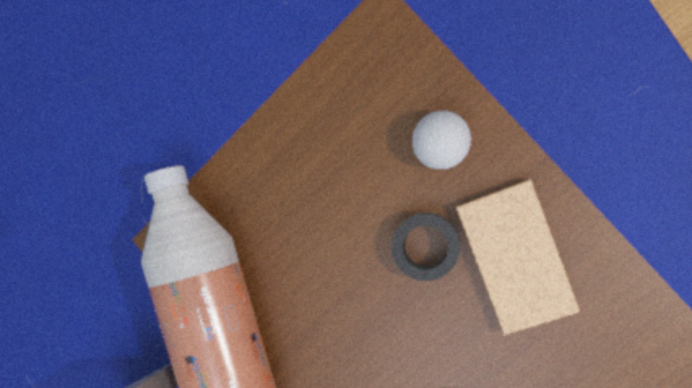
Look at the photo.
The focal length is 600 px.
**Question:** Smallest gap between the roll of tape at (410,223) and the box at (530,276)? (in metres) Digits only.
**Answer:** 0.006

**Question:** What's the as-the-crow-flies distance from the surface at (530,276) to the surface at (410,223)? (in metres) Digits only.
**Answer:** 0.091

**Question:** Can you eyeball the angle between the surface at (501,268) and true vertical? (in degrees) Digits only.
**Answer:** 90

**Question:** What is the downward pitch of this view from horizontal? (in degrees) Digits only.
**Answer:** 79

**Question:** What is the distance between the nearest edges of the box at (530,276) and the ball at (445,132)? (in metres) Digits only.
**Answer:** 0.028

